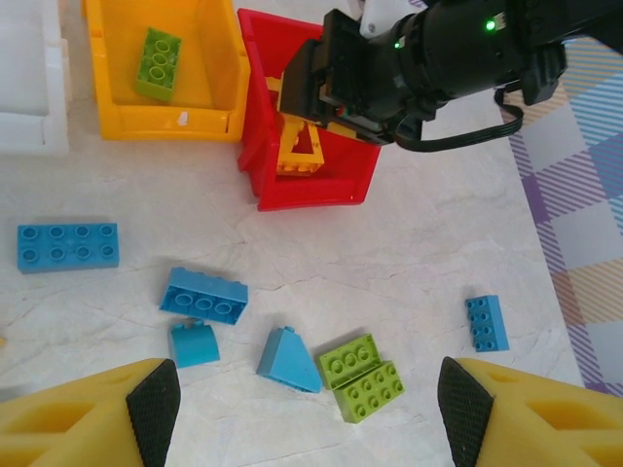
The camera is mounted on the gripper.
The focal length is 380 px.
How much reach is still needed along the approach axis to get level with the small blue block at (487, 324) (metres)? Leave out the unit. 0.283
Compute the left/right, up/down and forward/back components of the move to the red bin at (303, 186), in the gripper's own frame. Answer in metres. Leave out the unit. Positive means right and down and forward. -0.003, 0.043, 0.272
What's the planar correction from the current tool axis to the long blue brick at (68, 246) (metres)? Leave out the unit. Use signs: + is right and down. -0.172, 0.056
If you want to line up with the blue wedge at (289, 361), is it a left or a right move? left
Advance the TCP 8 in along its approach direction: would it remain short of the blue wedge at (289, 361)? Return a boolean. False
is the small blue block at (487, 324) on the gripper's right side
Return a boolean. True
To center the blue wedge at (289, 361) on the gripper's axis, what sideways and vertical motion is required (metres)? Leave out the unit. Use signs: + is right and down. -0.014, 0.158
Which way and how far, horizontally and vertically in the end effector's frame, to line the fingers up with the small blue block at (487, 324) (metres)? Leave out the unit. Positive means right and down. 0.211, 0.215
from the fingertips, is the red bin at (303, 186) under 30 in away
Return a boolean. True
